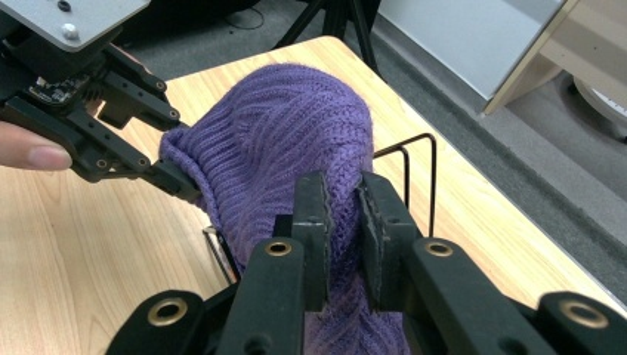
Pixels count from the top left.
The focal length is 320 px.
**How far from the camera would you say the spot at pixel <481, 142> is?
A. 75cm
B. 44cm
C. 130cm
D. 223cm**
C

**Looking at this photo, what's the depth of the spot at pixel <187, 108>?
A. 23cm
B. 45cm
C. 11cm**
B

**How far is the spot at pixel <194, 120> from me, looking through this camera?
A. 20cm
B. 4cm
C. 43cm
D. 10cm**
C

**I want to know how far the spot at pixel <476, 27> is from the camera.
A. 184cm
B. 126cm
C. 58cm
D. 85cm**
B

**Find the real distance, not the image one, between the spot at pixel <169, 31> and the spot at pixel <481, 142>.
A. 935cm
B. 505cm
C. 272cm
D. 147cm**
D

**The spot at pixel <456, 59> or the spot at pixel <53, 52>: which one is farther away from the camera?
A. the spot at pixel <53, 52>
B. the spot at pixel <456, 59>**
B

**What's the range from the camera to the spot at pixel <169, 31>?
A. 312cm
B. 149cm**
B

